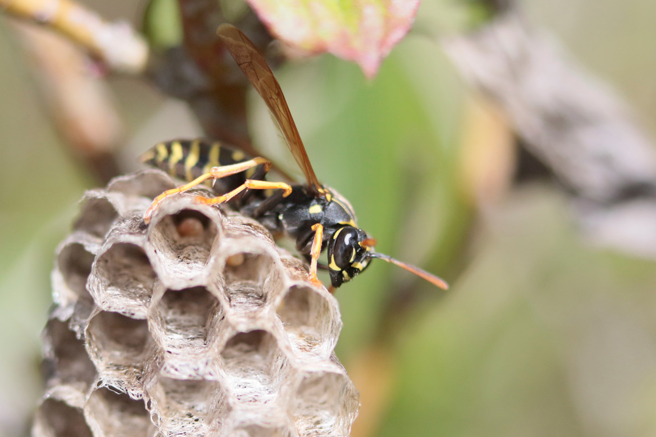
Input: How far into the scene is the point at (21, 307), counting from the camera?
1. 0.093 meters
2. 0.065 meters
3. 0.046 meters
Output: 2. 0.065 meters
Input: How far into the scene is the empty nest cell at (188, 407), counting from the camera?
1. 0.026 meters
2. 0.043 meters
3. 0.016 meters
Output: 2. 0.043 meters
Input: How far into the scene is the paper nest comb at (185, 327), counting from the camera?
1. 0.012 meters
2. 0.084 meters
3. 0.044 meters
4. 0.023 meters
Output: 3. 0.044 meters
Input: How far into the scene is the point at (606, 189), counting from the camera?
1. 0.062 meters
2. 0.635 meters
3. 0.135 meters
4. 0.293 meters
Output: 1. 0.062 meters
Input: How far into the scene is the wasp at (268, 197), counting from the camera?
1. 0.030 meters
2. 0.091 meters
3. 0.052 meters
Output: 3. 0.052 meters
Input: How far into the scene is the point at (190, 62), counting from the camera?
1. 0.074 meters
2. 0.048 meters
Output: 2. 0.048 meters
